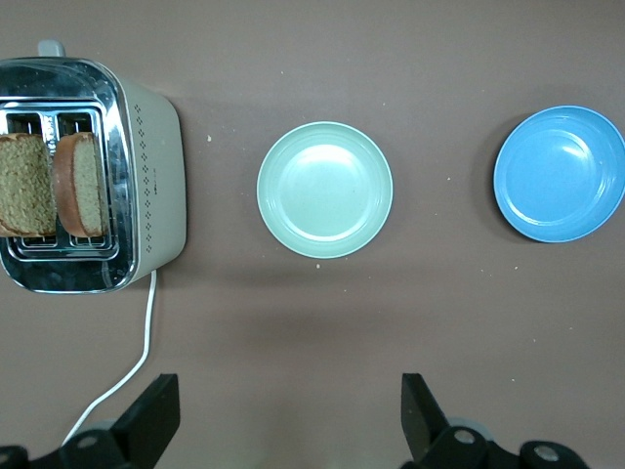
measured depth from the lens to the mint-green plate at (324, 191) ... 57 cm
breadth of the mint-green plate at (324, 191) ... 20 cm
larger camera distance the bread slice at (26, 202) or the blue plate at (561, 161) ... the blue plate
